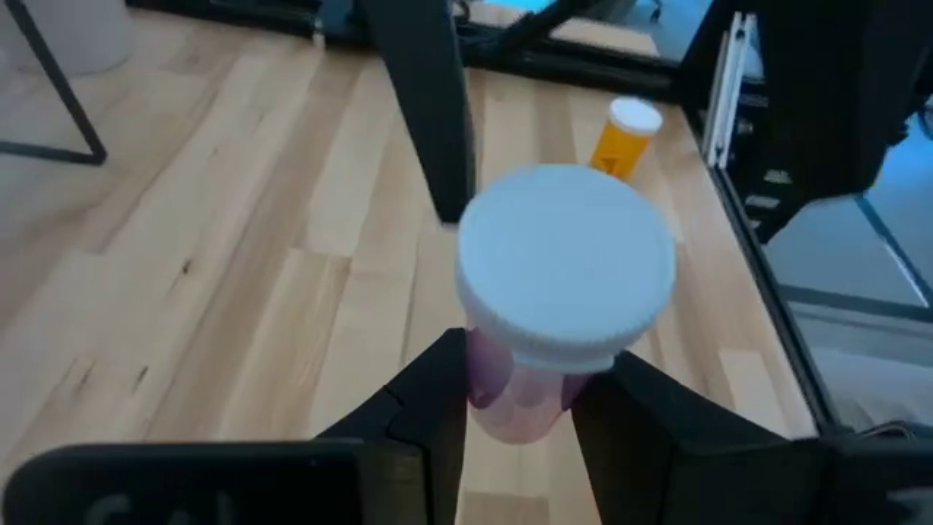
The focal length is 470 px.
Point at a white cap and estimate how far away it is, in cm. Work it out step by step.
Position in the image: (564, 257)
Edges: (481, 192), (640, 332)
Apparent size = √((640 - 481)² + (332 - 192)²) = 212 px
Actual size ≈ 2.6 cm
Depth = focal length · actual size / apparent size = 470 · 2.6 / 212 = 5.8 cm
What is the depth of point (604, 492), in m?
0.082
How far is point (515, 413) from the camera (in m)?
0.090
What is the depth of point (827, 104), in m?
0.065
